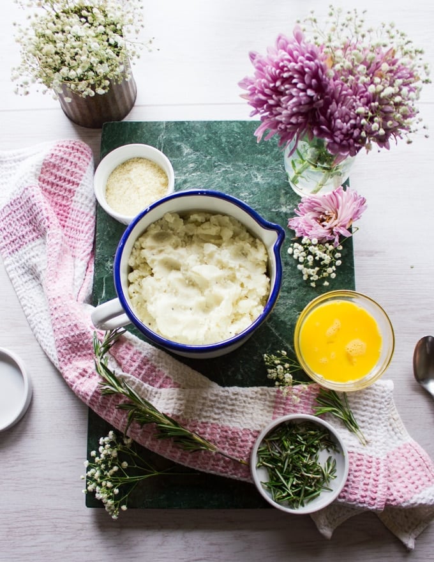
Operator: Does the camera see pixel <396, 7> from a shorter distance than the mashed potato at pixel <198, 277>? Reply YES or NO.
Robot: NO
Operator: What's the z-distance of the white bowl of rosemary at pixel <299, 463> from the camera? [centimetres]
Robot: around 72 centimetres
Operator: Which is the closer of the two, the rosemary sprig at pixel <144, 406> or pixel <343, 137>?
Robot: pixel <343, 137>
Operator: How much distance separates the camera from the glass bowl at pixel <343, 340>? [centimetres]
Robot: around 74 centimetres
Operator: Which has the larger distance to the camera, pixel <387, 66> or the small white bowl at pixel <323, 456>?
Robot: the small white bowl at pixel <323, 456>
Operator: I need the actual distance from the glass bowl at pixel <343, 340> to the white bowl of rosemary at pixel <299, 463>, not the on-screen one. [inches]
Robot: around 5 inches
